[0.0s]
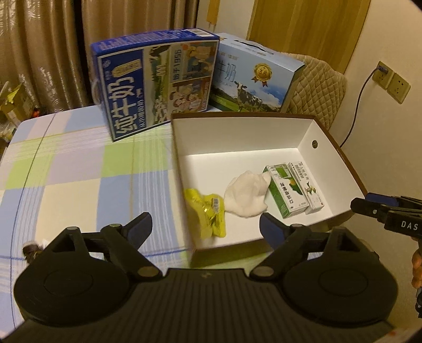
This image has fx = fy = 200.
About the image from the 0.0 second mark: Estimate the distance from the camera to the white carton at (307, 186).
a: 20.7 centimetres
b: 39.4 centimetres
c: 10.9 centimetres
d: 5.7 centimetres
b: 39.4 centimetres
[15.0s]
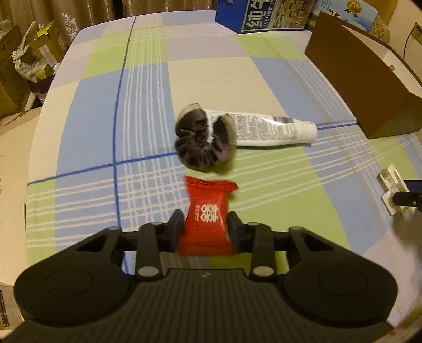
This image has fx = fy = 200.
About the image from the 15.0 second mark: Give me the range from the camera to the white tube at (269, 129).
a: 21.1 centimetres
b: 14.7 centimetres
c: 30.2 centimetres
a: 21.1 centimetres
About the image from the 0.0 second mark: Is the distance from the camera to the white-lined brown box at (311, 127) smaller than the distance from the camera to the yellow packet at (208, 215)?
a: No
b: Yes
a: No
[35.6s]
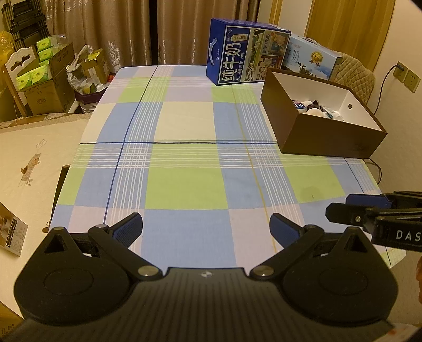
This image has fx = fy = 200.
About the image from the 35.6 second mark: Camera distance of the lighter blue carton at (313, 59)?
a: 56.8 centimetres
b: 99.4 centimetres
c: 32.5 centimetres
a: 56.8 centimetres
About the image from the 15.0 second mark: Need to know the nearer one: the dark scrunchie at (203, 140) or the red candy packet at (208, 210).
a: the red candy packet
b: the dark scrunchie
a: the red candy packet
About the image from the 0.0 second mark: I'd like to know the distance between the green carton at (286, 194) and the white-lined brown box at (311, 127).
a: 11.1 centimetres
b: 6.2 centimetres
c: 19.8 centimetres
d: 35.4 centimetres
c: 19.8 centimetres
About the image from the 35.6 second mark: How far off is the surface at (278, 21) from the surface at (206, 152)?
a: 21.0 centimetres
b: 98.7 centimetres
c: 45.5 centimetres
b: 98.7 centimetres
